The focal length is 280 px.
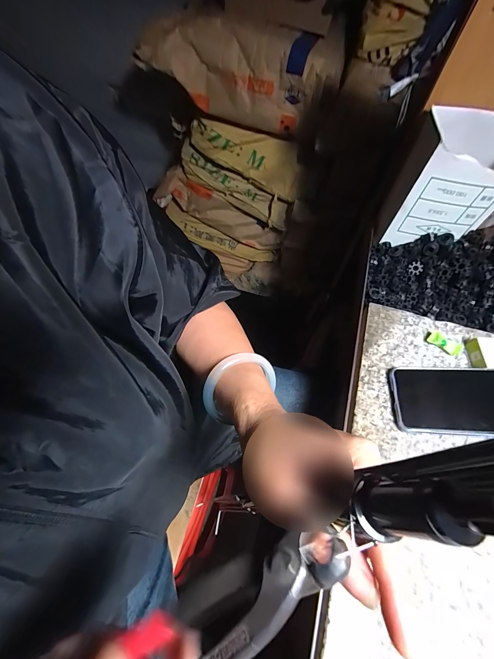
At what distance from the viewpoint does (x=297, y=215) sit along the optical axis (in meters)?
1.015

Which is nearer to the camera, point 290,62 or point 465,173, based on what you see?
point 465,173

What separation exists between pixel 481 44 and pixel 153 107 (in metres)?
1.142

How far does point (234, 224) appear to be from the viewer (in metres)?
1.238

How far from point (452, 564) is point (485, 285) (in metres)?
0.355

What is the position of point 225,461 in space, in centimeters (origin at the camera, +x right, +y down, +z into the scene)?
(-3.9, 23.9, 47.3)

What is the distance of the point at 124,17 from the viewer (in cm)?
100.9

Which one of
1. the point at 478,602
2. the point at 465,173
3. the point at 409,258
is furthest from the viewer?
the point at 409,258

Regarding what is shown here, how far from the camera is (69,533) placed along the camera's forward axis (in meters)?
0.204

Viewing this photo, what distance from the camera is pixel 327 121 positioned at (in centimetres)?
80.0

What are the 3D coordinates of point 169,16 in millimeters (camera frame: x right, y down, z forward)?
(-232, -905, 903)

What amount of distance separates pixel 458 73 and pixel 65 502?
63.1 cm

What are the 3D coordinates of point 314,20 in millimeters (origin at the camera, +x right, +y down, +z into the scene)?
(156, -717, 739)

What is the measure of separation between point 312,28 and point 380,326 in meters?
0.825

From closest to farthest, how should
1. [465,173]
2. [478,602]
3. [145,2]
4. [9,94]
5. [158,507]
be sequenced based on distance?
[9,94], [478,602], [158,507], [465,173], [145,2]

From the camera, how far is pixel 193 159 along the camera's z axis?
3.571 feet

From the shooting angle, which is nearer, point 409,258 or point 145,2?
point 409,258

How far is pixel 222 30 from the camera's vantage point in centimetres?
74.5

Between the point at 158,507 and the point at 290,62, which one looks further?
the point at 290,62

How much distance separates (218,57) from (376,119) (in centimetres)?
42.7

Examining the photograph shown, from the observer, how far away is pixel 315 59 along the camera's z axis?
2.344 feet

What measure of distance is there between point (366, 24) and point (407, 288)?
0.754 metres

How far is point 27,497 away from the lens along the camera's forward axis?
167mm
